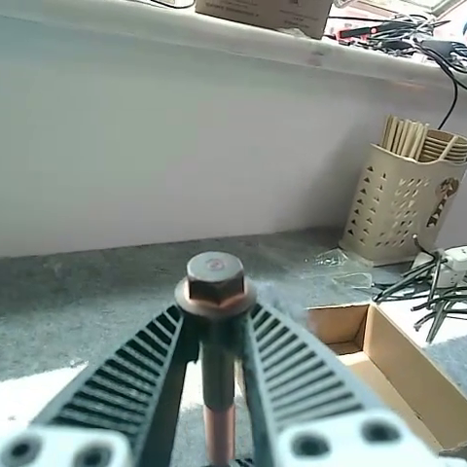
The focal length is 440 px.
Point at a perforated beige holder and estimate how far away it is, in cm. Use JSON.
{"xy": [405, 195], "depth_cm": 59.1}
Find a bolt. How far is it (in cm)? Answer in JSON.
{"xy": [225, 281], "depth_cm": 11.3}
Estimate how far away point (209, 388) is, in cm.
12.7
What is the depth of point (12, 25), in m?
0.377
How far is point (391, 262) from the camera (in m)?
0.644
